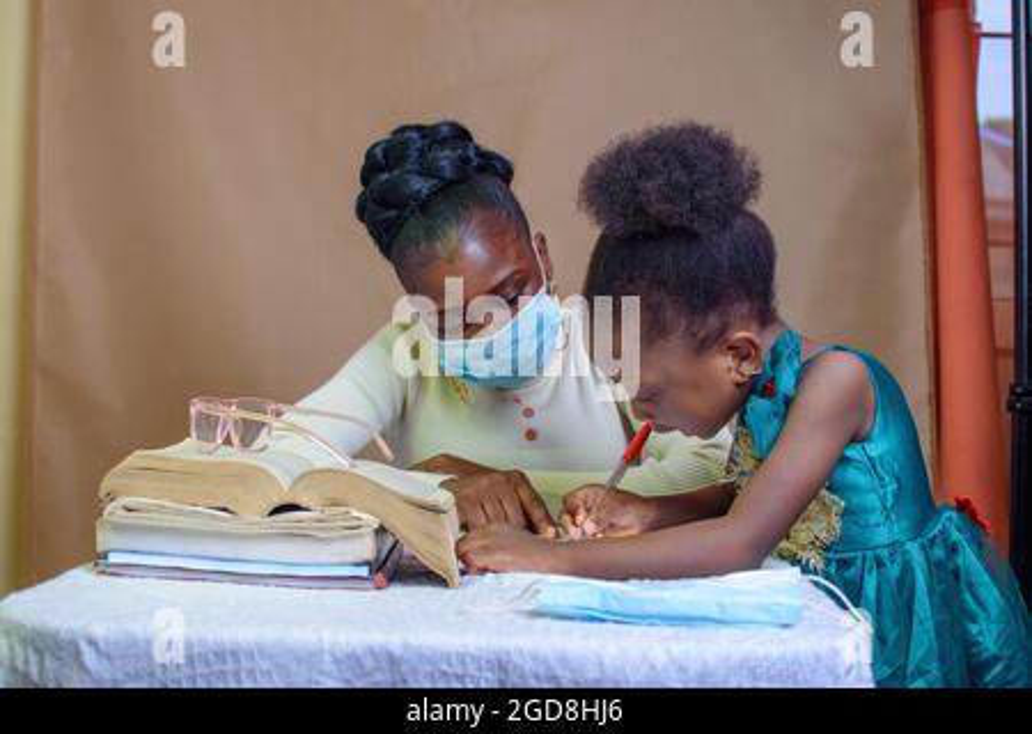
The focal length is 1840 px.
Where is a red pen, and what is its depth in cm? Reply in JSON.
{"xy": [615, 475], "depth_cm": 170.1}
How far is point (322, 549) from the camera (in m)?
1.369
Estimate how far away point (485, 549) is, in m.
1.428
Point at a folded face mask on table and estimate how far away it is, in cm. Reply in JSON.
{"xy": [670, 599], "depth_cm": 127.1}
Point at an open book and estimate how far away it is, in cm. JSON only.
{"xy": [294, 489], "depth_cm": 139.3}
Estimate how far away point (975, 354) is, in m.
2.274
